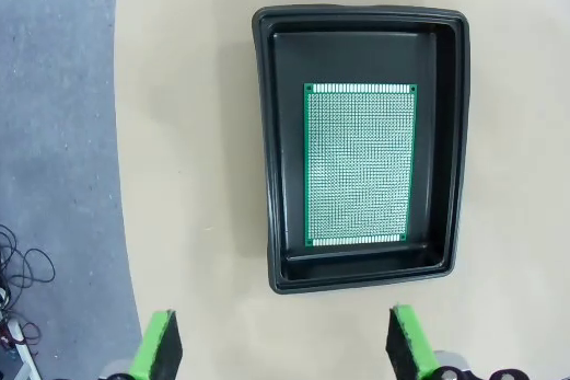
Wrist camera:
Ignore everything else; how wide is the green board at pixel (360, 165)?

Looks like 7.9 cm.

Which is closest to the camera between the black tray at pixel (362, 27) and the tan table at pixel (546, 147)?

The black tray is closer.

